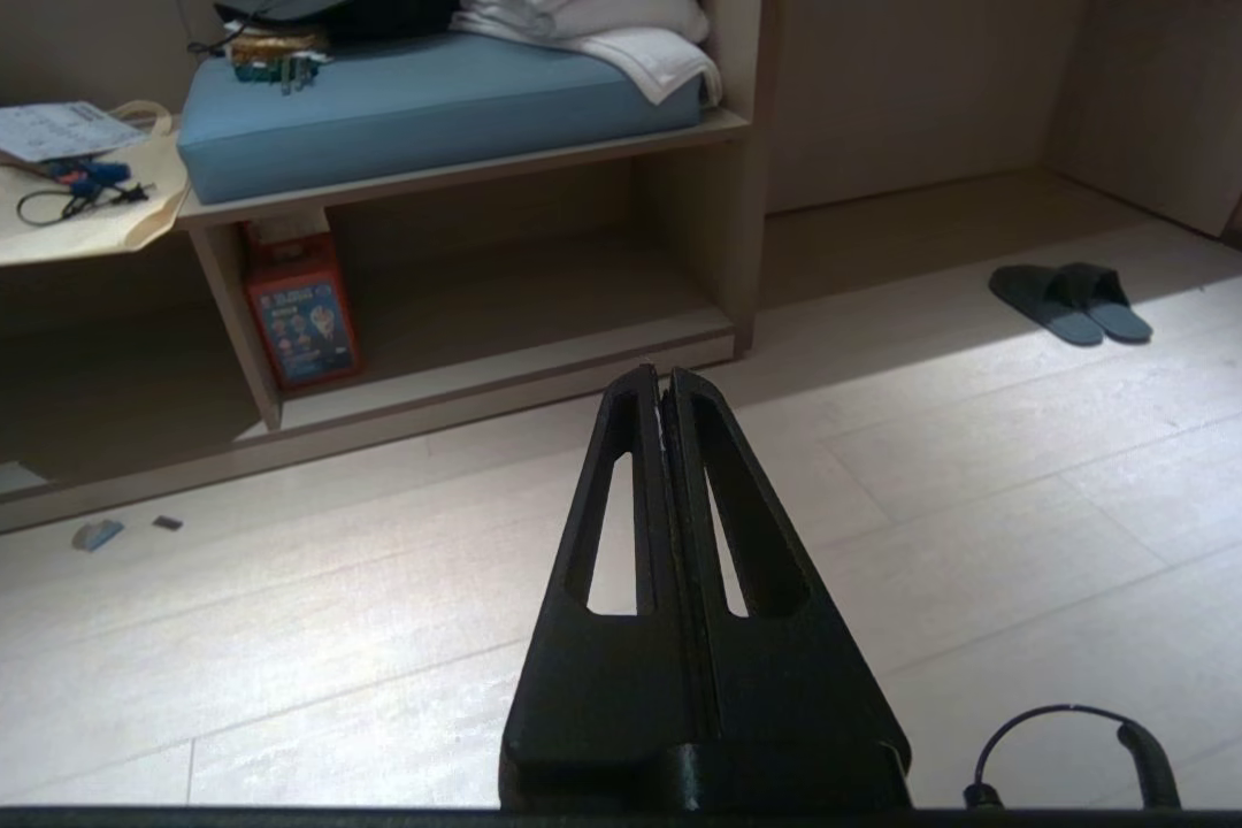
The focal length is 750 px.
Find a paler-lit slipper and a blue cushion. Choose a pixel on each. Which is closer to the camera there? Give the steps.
Paler-lit slipper: at (1030, 285), depth ≈ 147.6 cm
Blue cushion: at (447, 99), depth ≈ 98.4 cm
Depths: 98.4 < 147.6
Answer: blue cushion
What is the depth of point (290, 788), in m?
0.78
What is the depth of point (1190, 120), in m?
1.64
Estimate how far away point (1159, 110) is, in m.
1.69
